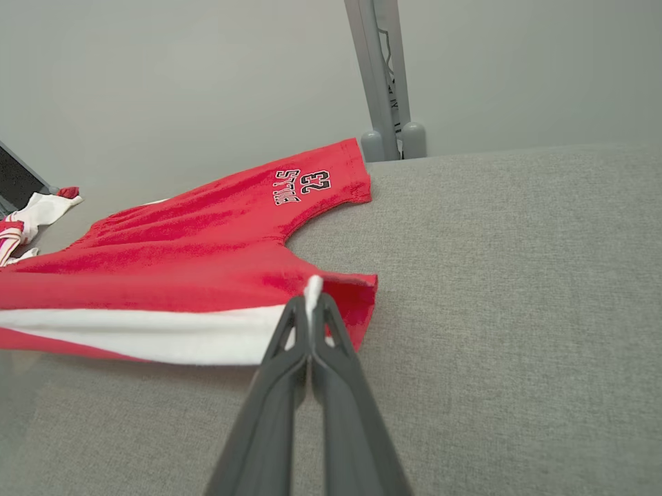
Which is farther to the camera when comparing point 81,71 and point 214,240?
point 81,71

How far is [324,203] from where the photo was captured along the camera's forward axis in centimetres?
31.4

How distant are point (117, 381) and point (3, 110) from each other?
87.8 centimetres

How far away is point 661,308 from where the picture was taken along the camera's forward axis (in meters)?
0.184

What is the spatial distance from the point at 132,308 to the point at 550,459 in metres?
0.249

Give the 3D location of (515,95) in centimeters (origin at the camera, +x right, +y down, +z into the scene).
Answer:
(27.2, -22.5, 53.3)

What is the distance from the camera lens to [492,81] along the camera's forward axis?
1.731ft

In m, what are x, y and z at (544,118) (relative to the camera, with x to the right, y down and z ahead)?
(0.324, -0.197, 0.547)

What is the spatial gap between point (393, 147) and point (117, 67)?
0.532 meters

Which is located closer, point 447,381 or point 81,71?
point 447,381

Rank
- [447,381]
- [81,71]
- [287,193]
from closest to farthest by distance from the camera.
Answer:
[447,381]
[287,193]
[81,71]

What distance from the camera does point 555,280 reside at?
0.210 metres

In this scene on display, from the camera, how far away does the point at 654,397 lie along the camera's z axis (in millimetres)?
157

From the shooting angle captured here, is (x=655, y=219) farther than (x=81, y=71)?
No

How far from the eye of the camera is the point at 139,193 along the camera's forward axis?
18.89 inches

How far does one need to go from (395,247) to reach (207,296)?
14.1 cm

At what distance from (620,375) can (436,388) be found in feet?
0.286

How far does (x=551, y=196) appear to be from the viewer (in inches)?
10.28

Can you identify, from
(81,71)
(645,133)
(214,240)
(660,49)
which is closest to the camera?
(214,240)

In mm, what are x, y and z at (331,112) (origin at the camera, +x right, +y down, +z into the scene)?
(-1, -235, 611)

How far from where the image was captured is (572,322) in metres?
0.189

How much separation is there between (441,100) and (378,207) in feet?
1.172

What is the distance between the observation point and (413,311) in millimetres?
220
